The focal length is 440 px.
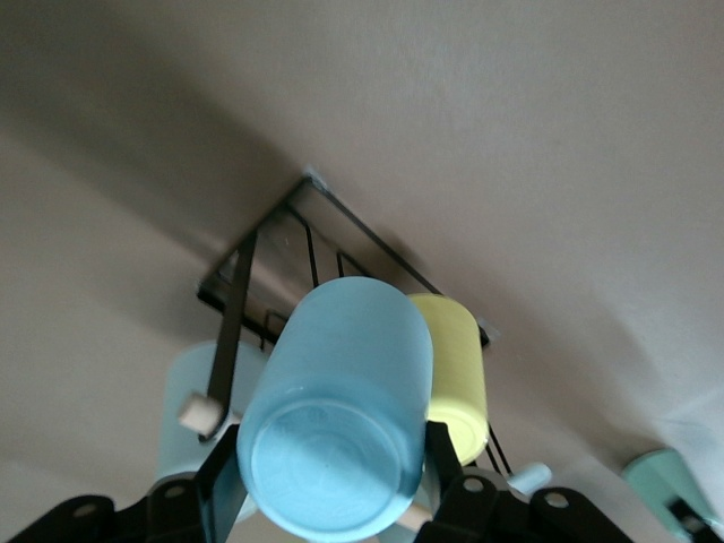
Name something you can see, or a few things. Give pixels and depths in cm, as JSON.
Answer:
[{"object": "blue cup", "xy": [341, 396], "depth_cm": 12.3}, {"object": "rack", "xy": [273, 255], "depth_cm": 34.3}]

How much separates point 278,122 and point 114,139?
0.107 meters

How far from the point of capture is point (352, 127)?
0.298 m

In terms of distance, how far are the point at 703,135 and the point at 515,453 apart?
15.39 inches

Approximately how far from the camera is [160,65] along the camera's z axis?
0.862 feet

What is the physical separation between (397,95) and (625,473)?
580 mm

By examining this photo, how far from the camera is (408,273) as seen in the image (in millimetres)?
369

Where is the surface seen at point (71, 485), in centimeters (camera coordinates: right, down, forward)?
(-31.4, 22.4, 46.5)

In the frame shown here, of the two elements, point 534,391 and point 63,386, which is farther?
point 534,391

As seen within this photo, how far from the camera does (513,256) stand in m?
0.374

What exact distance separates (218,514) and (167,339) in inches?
10.99

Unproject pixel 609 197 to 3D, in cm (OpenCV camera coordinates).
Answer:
(19.8, -6.4, 35.4)

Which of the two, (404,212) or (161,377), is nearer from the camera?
(404,212)

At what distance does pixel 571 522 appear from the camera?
0.096 metres

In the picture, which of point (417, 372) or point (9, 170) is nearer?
point (417, 372)

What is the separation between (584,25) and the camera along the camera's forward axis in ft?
0.921

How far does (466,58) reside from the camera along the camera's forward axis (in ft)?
0.927

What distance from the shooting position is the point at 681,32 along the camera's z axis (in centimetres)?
29.1
